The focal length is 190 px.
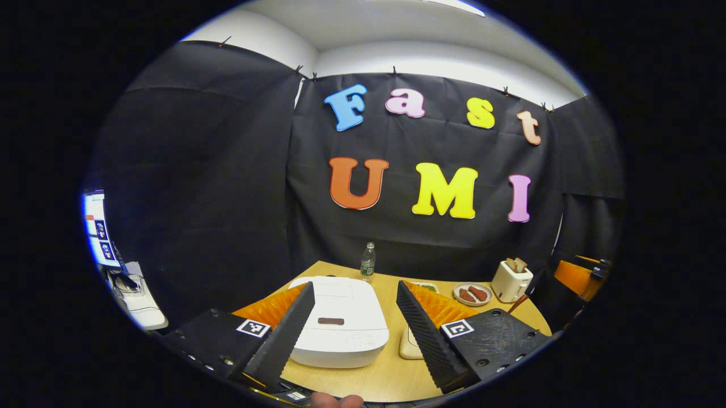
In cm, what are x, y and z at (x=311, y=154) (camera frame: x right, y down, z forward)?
(-28.4, -32.9, 94.1)

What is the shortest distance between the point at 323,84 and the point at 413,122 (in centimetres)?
67.6

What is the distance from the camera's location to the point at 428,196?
0.853 metres

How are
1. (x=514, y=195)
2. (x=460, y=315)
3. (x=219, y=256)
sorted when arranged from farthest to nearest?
(x=514, y=195) → (x=219, y=256) → (x=460, y=315)

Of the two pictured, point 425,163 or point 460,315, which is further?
point 425,163

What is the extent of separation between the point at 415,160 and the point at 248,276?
1082mm

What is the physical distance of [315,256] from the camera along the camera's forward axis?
99.2 centimetres

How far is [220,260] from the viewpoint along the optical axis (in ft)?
1.962

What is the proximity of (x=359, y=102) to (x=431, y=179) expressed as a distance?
2.110ft

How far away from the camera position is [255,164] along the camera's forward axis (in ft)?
2.477

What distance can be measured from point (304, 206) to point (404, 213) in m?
0.530

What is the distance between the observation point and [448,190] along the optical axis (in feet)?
2.715

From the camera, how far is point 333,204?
0.946 m

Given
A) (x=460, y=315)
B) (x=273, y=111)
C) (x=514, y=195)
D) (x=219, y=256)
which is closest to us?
(x=460, y=315)

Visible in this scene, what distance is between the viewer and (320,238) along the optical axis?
3.183 feet

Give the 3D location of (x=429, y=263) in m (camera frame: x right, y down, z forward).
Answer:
(0.351, 0.336, 0.854)

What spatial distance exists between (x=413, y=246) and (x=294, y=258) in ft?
2.265

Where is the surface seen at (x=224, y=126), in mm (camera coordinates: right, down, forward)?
(-620, -411, 558)

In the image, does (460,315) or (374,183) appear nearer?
(460,315)

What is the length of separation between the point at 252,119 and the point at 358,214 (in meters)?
0.791

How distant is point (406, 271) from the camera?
34.71 inches

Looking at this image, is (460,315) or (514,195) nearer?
(460,315)

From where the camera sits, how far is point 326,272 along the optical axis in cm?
75.4
